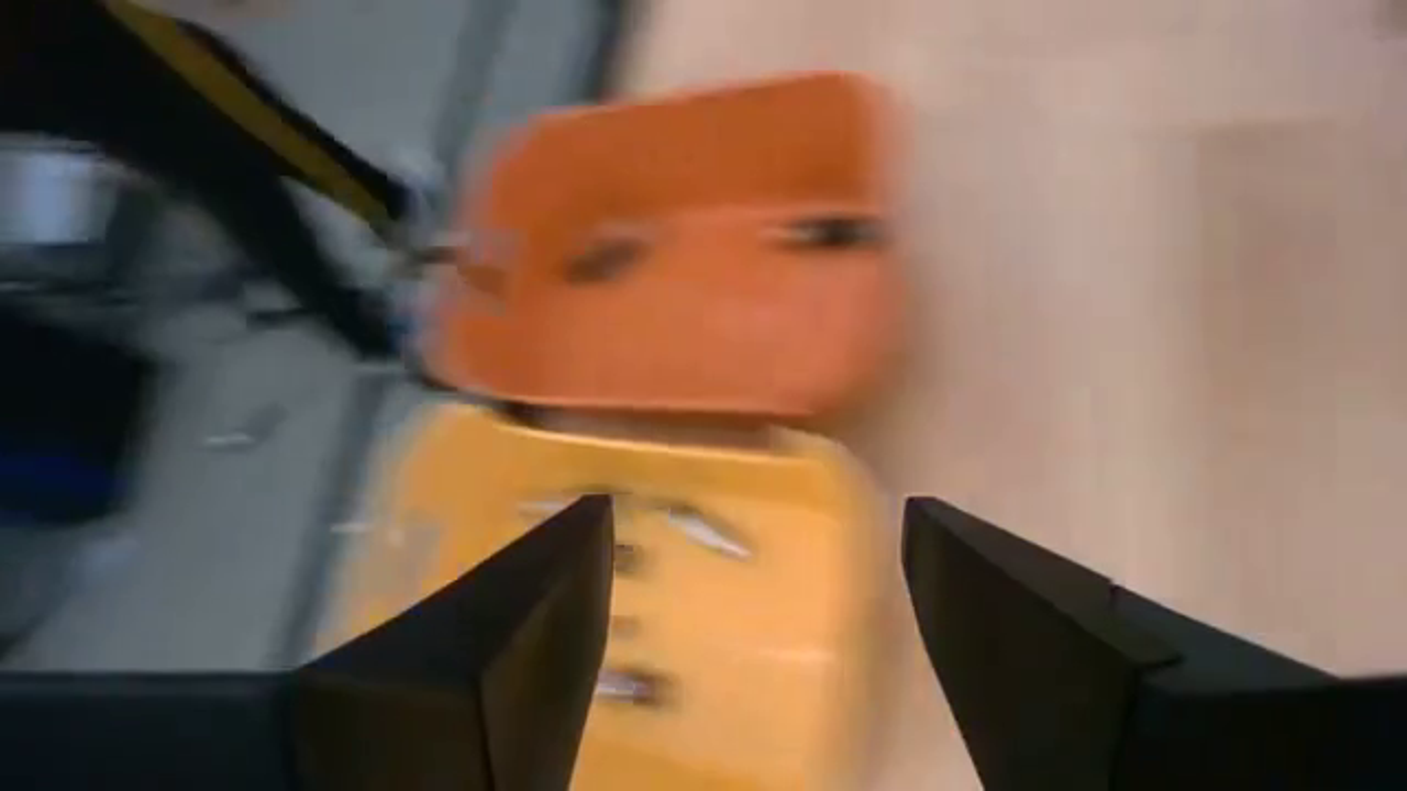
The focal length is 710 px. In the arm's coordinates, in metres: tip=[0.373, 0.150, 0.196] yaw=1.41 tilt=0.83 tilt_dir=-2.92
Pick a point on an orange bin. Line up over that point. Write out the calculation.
Orange bin: pixel (671, 284)
Spot straight below the gripper: (929, 634)
Gap right in the image ≈ -0.109 m
Gap up in the image ≈ 0.178 m
Image right, in the arm's axes = (cos(yaw), sin(yaw)) = (cos(1.41), sin(1.41)) = (0.160, 0.987)
Image up, in the arm's axes = (-sin(yaw), cos(yaw)) = (-0.987, 0.160)
Move = gap right × image right + gap up × image up = -0.109 × (0.160, 0.987) + 0.178 × (-0.987, 0.160) = (-0.193, -0.079) m
New position = tip + move = (0.373, 0.150) + (-0.193, -0.079) = (0.180, 0.071) m
Distance to move = √((-0.193)² + (-0.079)²) = 0.209 m
Lined up to begin with (within 0.02 m)? 0.209 ≥ 0.02, so no
